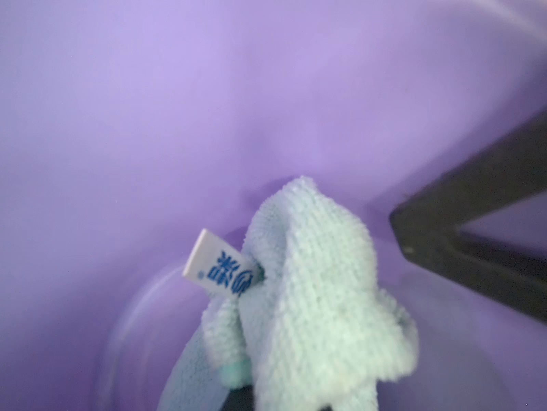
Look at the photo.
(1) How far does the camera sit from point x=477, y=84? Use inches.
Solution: 1.7 inches
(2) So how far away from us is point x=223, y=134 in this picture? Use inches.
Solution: 2.4 inches
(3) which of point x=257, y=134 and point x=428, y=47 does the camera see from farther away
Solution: point x=257, y=134
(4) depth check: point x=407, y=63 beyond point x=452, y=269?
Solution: no
